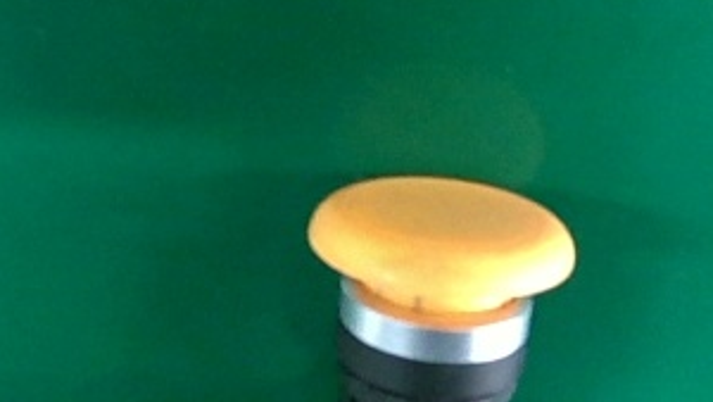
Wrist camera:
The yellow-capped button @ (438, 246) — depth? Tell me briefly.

The depth of the yellow-capped button @ (438, 246) is 13.3cm.

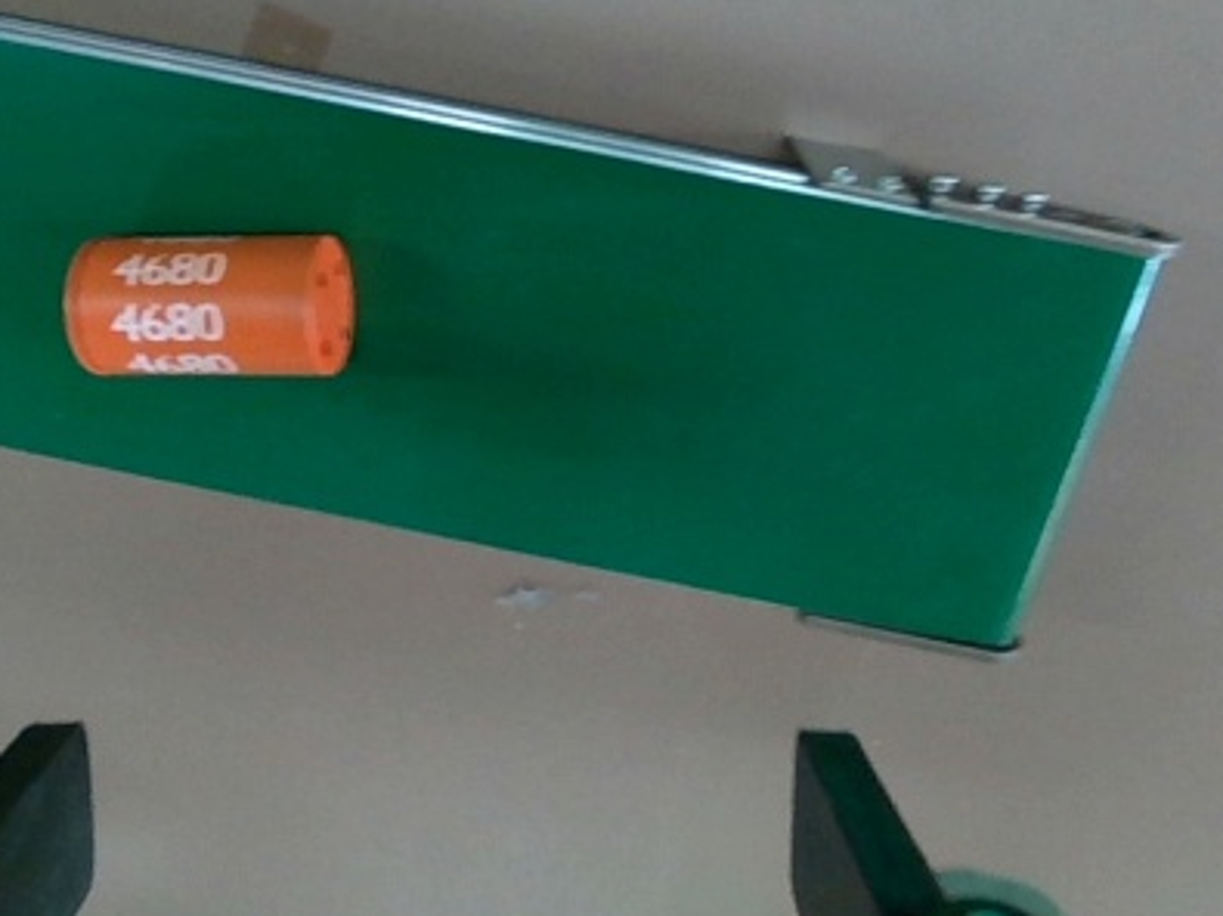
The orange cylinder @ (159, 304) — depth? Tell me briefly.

The depth of the orange cylinder @ (159, 304) is 33.3cm.

